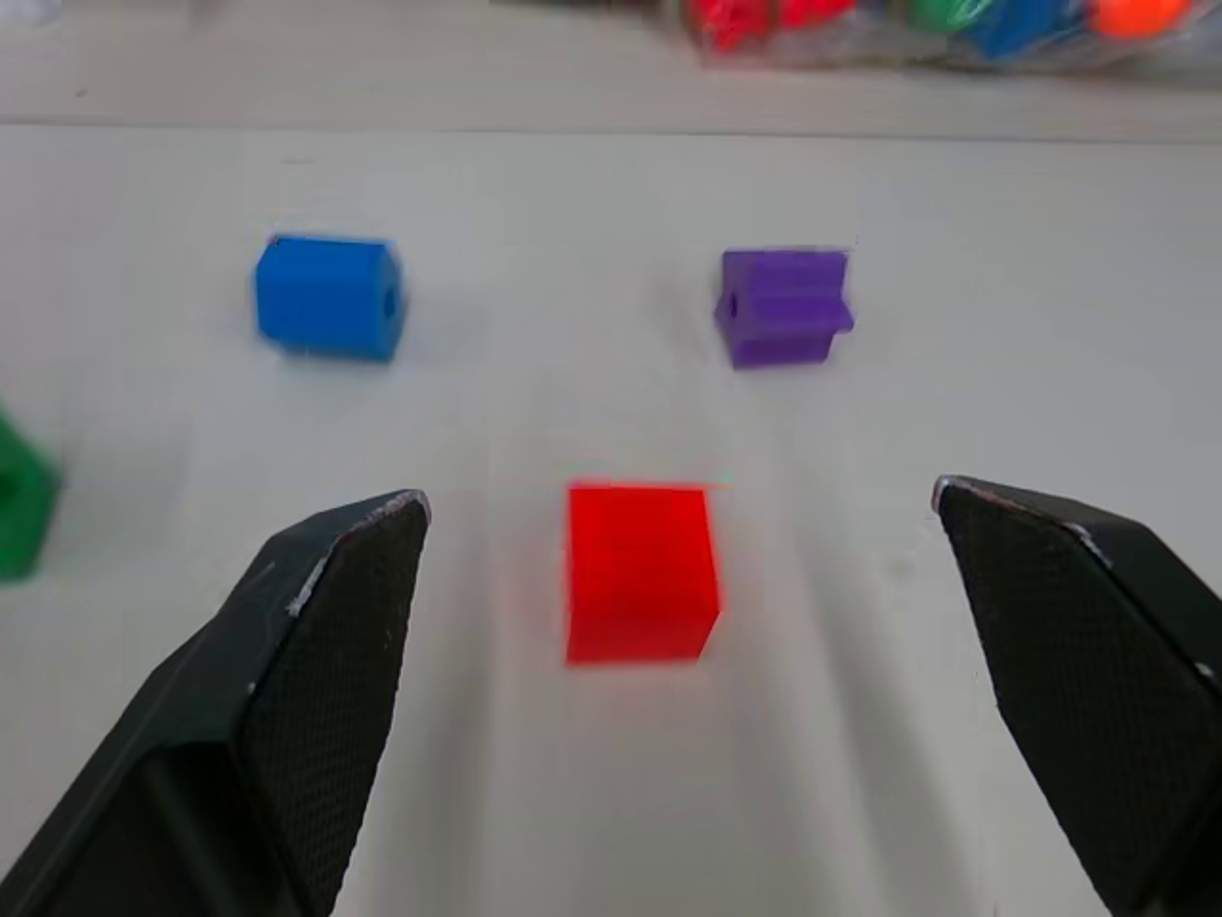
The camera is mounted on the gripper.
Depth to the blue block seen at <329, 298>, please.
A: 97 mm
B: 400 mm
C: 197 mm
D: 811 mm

C

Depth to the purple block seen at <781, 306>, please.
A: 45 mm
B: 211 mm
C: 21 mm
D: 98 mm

B

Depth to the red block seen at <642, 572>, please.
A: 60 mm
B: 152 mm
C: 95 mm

B

